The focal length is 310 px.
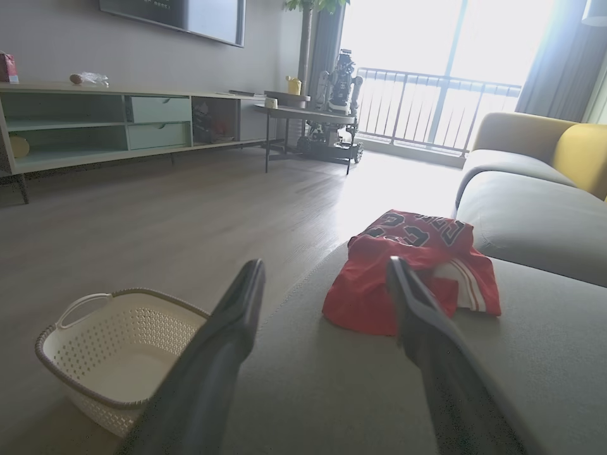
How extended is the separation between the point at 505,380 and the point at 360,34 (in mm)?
3873

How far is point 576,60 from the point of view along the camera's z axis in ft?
8.214

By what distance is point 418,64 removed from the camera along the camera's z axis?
10.543ft

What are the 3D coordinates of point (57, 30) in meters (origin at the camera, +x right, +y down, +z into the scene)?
(-1.214, -0.975, 1.501)

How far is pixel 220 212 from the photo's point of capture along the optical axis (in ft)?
5.082

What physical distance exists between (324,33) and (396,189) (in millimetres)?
2156

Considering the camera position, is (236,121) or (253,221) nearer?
(253,221)

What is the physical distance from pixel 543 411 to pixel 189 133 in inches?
85.08

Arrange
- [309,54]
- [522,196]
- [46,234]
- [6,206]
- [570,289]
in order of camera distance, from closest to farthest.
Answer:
[570,289] → [522,196] → [46,234] → [6,206] → [309,54]

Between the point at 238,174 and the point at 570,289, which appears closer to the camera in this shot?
the point at 570,289

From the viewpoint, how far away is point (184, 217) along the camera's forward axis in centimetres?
145.9

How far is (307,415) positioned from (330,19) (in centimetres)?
381.4

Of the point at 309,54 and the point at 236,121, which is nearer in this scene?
the point at 236,121

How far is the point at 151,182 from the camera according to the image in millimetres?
1859

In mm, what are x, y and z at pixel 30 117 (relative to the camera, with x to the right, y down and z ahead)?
(-1292, -523, 1471)

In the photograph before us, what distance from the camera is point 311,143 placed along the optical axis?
2864 mm

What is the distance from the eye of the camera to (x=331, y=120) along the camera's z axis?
2228 millimetres

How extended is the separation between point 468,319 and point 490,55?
139.58 inches

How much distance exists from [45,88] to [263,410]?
1675 millimetres

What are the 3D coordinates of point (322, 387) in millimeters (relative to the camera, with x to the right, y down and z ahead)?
(17, 144, 281)

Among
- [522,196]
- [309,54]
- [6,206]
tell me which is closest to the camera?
[522,196]

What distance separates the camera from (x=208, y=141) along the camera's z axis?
7.431 ft

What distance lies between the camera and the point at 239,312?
0.270 feet
